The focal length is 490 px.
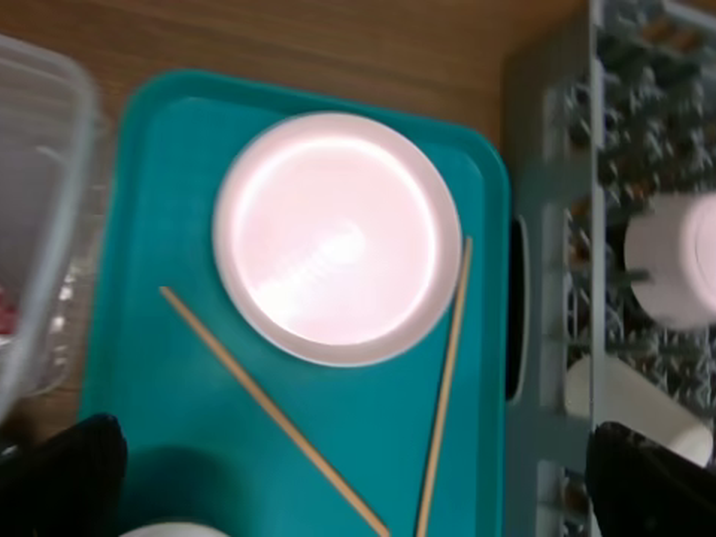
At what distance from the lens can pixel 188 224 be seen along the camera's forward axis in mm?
340

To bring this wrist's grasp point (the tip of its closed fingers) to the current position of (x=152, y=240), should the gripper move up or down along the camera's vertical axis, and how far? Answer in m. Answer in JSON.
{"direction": "up", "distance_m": 0.053}

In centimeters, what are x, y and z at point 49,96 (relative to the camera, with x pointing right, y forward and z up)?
(-20.3, 31.6, 11.3)

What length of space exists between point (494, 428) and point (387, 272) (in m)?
0.151

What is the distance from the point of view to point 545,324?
0.361m

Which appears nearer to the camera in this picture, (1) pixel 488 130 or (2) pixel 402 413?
(2) pixel 402 413

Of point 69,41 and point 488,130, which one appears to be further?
point 488,130

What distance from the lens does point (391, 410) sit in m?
0.368

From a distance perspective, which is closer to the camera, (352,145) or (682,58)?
(352,145)

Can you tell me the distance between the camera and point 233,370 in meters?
0.334

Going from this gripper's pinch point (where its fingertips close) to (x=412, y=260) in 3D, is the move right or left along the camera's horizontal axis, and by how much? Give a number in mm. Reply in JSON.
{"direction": "right", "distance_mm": 44}

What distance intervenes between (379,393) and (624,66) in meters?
0.370

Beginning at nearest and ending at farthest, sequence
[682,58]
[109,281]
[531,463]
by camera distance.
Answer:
1. [109,281]
2. [531,463]
3. [682,58]

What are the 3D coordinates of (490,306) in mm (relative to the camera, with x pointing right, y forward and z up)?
(109, 402, -32)

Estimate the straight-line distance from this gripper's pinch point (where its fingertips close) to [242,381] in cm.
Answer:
25.7

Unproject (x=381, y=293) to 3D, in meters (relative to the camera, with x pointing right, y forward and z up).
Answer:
(0.018, 0.376, -0.019)

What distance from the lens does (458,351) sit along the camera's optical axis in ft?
1.289

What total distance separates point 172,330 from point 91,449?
25.7 centimetres

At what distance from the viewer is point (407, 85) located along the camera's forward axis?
1.359 feet

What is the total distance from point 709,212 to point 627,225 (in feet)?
0.219

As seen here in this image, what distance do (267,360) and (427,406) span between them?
5.13 inches

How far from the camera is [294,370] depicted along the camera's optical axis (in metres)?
0.349

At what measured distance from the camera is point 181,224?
1.111 feet

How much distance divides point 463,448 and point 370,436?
3.12 inches

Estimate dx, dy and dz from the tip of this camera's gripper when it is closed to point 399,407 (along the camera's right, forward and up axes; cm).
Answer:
(3.2, 27.5, -7.3)

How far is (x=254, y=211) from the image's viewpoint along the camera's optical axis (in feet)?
1.151

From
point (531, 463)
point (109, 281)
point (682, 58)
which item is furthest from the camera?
point (682, 58)
